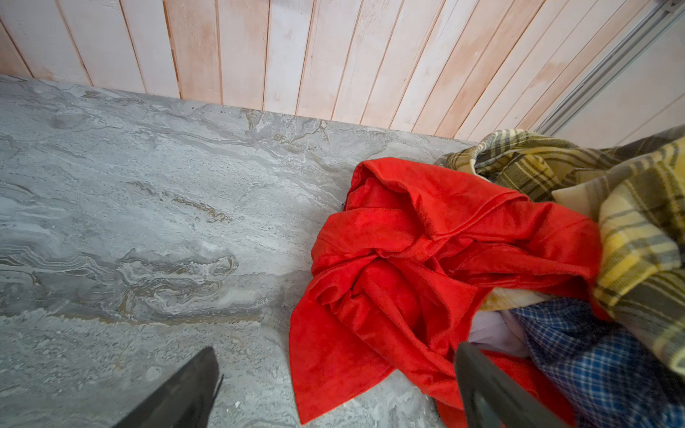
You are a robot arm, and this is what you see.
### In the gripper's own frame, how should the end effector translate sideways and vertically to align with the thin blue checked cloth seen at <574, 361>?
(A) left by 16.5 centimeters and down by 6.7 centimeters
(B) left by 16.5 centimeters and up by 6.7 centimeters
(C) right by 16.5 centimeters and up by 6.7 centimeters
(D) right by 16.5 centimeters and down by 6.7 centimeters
D

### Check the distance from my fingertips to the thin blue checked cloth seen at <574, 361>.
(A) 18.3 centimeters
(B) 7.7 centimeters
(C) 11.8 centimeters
A

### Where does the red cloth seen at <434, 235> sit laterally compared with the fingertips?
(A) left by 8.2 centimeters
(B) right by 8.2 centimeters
B

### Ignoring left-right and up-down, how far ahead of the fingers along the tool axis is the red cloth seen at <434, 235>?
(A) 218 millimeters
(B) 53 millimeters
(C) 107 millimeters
C

